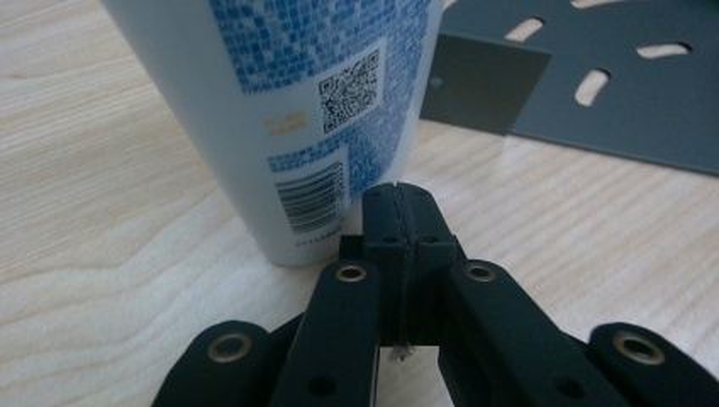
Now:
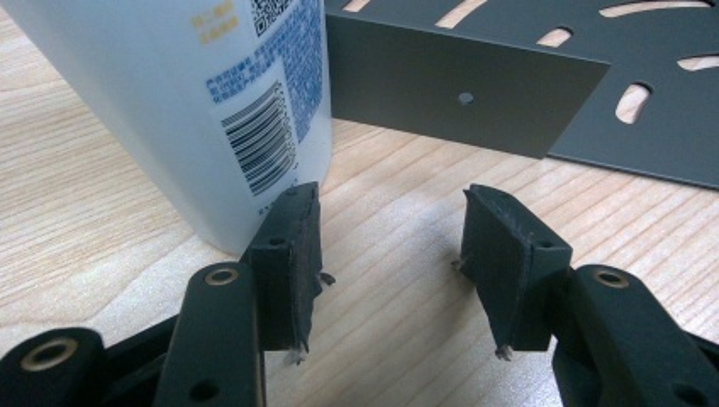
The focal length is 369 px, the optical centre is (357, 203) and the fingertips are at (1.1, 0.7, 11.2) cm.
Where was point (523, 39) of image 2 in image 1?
[492, 30]
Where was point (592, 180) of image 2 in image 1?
[549, 155]
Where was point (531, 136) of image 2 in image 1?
[495, 116]
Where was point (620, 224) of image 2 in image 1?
[569, 191]
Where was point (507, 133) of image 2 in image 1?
[475, 112]
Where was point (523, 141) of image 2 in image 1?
[488, 120]
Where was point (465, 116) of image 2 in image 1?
[437, 97]
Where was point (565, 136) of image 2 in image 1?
[525, 116]
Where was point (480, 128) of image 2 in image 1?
[451, 108]
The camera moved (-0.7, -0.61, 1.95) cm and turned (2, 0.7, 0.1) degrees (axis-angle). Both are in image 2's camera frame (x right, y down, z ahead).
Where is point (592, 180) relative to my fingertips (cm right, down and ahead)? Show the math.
In image 1: (549, 155)
Lens distortion: small
Without the rotation = (549, 155) rotated by (-2, -0.7, -0.1) degrees = (542, 168)
Shift in x = 542 - 592 = -50 px
Pixels from centre = 542 - 357 = 185 px
Depth = (focal length * move right - pixels from centre * move ahead) / shift = (369 * (-0.7) - 185 * 1.95) / (-50) = (-258.3 - 360.75) / (-50) = -619.05 / (-50) = 12.4 cm
Right of the camera = (x - centre x) * depth / focal length = (592 - 357) * 12.4 / 369 = 7.9 cm
Down from the camera = (y - centre y) * depth / focal length = (180 - 203) * 12.4 / 369 = -0.8 cm
Offset = (right, down, depth) - fingertips = (7.9, -0.8, 12.4) - (1.1, 0.7, 11.2) = (6.8, -1.5, 1.2) cm
Between the fingers? no
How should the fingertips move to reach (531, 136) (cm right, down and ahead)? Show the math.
In image 1: (495, 116)
Lens distortion: small
Without the rotation = (495, 116) rotated by (-2, -0.7, -0.1) degrees = (489, 130)
Shift in x = 489 - 531 = -42 px
Pixels from centre = 489 - 357 = 132 px
Depth = (focal length * move right - pixels from centre * move ahead) / shift = (369 * (-0.7) - 132 * 1.95) / (-42) = (-258.3 - 257.4) / (-42) = -515.7 / (-42) = 12.3 cm
Right of the camera = (x - centre x) * depth / focal length = (531 - 357) * 12.3 / 369 = 5.8 cm
Down from the camera = (y - centre y) * depth / focal length = (136 - 203) * 12.3 / 369 = -2.2 cm
Offset = (right, down, depth) - fingertips = (5.8, -2.2, 12.3) - (1.1, 0.7, 11.2) = (4.7, -2.9, 1.1) cm
Between the fingers? no
